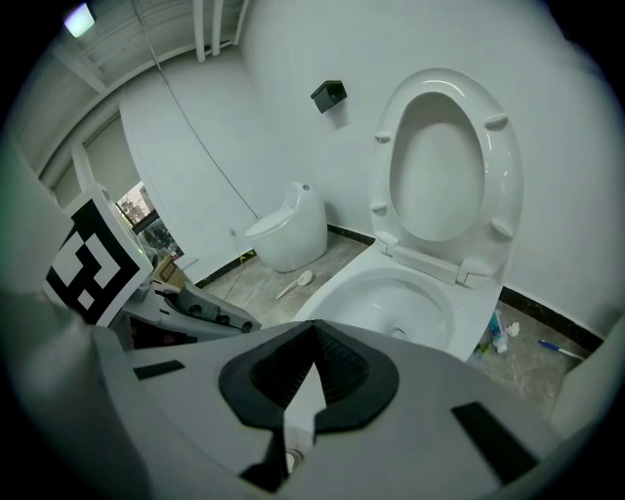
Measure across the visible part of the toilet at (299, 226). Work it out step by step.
Physical size ≈ 66.8 cm
Edges: (265, 263), (322, 202)
Size in pixels = √((322 − 265)² + (263 − 202)²) = 83 px
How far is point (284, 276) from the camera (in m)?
1.21
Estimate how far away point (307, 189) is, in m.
1.02
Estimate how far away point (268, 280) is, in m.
1.24
